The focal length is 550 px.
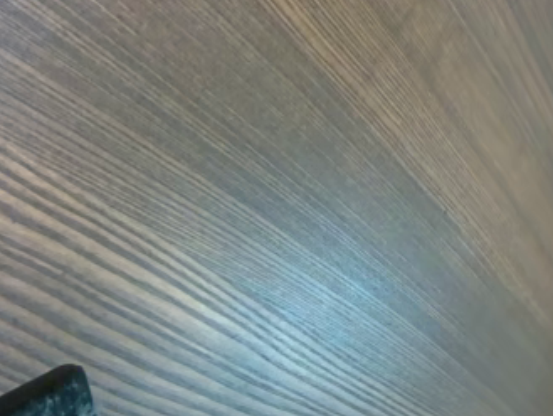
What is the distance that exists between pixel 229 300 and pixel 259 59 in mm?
122

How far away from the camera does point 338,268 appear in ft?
1.078

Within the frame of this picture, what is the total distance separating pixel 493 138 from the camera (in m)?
0.395

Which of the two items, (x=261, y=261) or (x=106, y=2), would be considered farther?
(x=261, y=261)

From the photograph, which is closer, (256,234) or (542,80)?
(256,234)

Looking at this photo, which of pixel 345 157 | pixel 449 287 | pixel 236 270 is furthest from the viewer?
pixel 449 287

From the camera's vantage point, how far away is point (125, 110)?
0.239 meters

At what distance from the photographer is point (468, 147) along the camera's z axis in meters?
0.379

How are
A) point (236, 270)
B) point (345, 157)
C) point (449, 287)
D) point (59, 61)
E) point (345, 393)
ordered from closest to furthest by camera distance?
point (59, 61) → point (236, 270) → point (345, 157) → point (345, 393) → point (449, 287)

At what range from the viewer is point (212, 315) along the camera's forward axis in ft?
0.933

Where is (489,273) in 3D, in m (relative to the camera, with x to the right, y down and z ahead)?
(0.176, 0.054, 0.429)

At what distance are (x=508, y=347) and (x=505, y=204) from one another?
14.2 centimetres

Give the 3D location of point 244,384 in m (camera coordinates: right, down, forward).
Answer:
(-0.016, 0.097, 0.306)

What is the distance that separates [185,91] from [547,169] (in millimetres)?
341

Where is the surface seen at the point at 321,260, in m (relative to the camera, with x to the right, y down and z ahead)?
(0.027, 0.031, 0.320)

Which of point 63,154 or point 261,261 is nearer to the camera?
point 63,154

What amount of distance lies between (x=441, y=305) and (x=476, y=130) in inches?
5.24

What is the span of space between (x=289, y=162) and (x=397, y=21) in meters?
0.110

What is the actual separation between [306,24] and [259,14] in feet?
0.094

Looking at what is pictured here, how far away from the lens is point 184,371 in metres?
0.282

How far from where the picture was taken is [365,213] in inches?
13.07

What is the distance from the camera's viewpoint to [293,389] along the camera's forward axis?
328 mm

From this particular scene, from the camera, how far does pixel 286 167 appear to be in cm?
29.1
